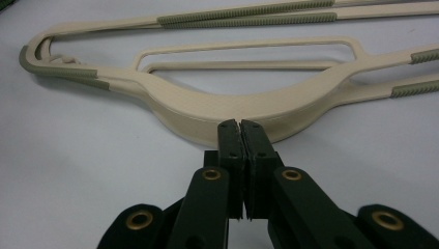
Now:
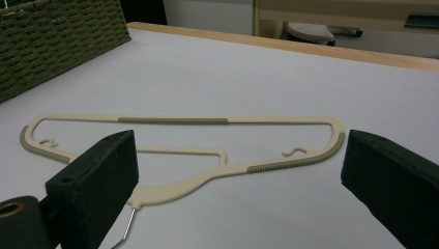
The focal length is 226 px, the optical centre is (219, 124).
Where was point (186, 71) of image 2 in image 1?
out of view
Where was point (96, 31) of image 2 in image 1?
out of view
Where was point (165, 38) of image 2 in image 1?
out of view
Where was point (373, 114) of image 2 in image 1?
out of view
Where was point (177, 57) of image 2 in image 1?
out of view
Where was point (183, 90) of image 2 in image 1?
out of view
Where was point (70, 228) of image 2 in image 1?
on the gripper
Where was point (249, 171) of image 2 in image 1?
[394, 94]
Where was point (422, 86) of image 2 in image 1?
out of view
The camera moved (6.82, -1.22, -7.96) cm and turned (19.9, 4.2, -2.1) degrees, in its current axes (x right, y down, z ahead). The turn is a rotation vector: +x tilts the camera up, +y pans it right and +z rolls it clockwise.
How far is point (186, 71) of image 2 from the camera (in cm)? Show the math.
In image 1: out of view, so can't triangulate
Depth ≈ 39.4 cm
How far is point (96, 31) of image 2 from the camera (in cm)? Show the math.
In image 1: out of view, so can't triangulate
Depth ≈ 46.0 cm
